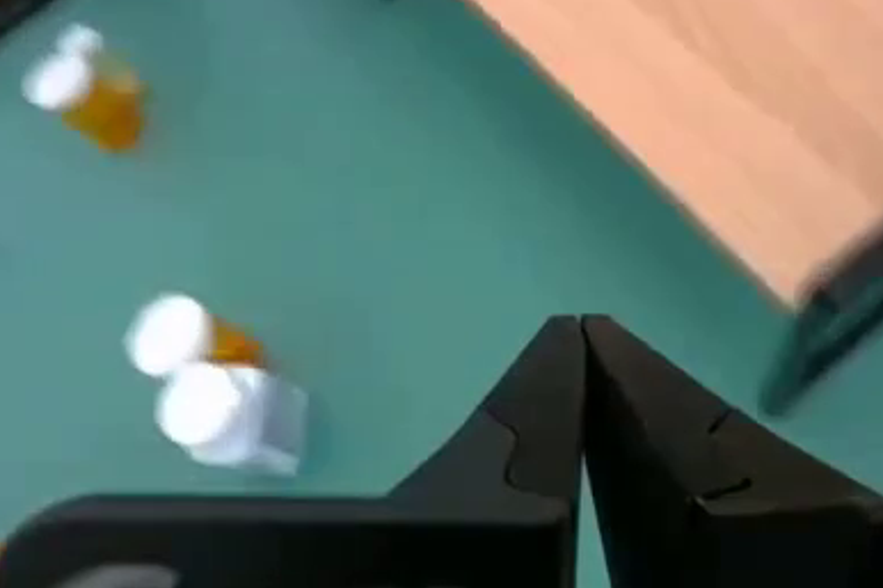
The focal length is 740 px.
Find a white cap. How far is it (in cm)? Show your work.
Location: (172, 335)
Opposite edges: (128, 354), (206, 315)
Span in the image = √((206 − 128)² + (354 − 315)²) = 87 px
Real span ≈ 4.6 cm
Depth = focal length × real span / span in the image = 740 × 4.6 / 87 = 39.1 cm
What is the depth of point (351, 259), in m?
0.461
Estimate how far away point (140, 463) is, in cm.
43.3
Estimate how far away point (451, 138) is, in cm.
48.3
